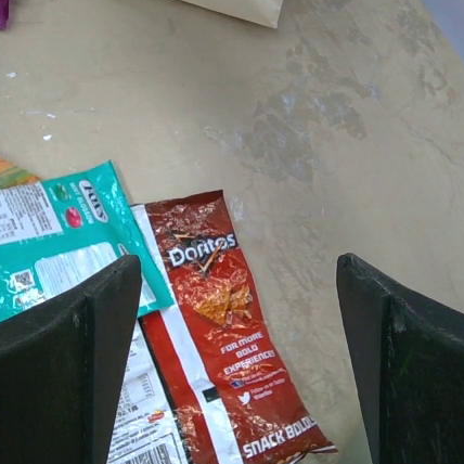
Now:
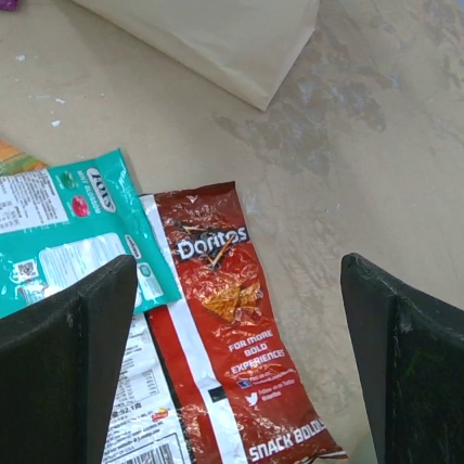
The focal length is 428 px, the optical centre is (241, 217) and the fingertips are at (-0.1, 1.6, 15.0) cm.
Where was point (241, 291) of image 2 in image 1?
[231, 295]
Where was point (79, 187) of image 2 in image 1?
[72, 198]
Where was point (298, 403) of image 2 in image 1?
[289, 401]
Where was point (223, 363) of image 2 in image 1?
[216, 365]
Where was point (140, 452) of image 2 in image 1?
[138, 453]
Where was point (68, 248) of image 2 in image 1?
[63, 258]
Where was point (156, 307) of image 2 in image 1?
[150, 313]
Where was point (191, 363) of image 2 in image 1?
[185, 366]
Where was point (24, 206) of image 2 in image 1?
[19, 218]
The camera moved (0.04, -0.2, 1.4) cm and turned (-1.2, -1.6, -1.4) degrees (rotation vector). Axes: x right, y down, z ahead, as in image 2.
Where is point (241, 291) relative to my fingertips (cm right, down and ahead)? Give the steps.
Same point in image 1: (231, 295)
Lens distortion: small
With the camera's turn undone = (231, 295) rotated by (1.2, 1.6, 1.4) degrees = (241, 286)
Disparity in y = 286 − 291 = -5 px, too small to triangulate
Depth ≈ 34.2 cm
Right of the camera = (x − centre x) × depth / focal length = (241 − 241) × 34.2 / 428 = 0.0 cm
Down from the camera = (y − centre y) × depth / focal length = (291 − 217) × 34.2 / 428 = 5.9 cm
Offset = (right, down, depth) − fingertips = (0.0, 5.9, 34.2) − (-0.1, 1.6, 15.0) = (0.1, 4.3, 19.2) cm
Between the fingers? no
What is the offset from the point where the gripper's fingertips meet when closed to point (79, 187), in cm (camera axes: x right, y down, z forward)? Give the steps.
Same point in image 1: (72, 198)
Lens distortion: small
With the camera's turn undone = (72, 198) rotated by (1.2, 1.6, 1.4) degrees = (86, 185)
Disparity in x = 86 − 79 = 7 px, too small to triangulate
Depth ≈ 32.9 cm
Right of the camera = (x − centre x) × depth / focal length = (79 − 241) × 32.9 / 428 = -12.5 cm
Down from the camera = (y − centre y) × depth / focal length = (187 − 217) × 32.9 / 428 = -2.3 cm
Offset = (right, down, depth) − fingertips = (-12.5, -2.3, 32.9) − (-0.1, 1.6, 15.0) = (-12.4, -3.9, 17.9) cm
Between the fingers? no
